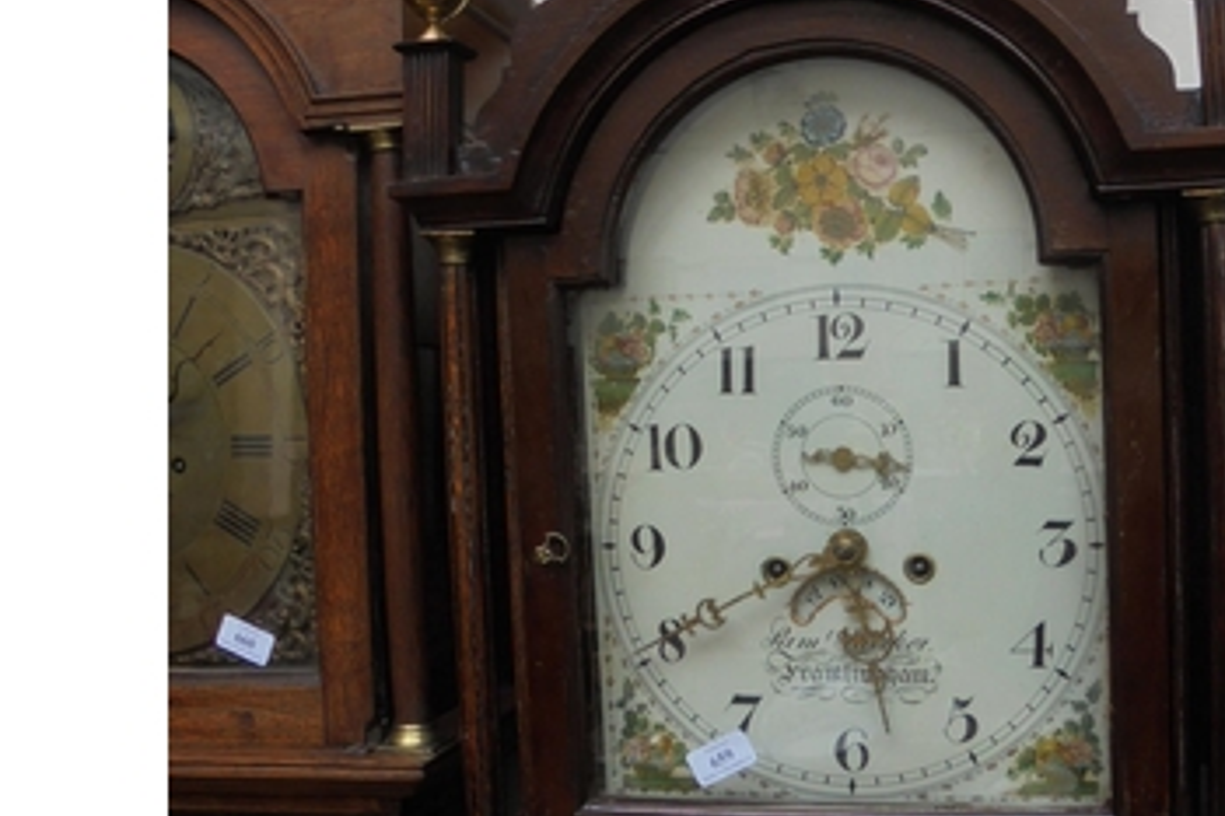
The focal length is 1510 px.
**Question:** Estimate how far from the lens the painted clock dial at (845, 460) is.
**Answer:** The camera is 87.4 centimetres from the painted clock dial at (845, 460).

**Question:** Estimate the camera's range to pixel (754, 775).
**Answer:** It's about 89.1 centimetres away.

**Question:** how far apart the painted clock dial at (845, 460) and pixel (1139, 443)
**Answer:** Around 16.7 centimetres.

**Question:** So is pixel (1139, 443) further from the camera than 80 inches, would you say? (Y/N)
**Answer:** N.

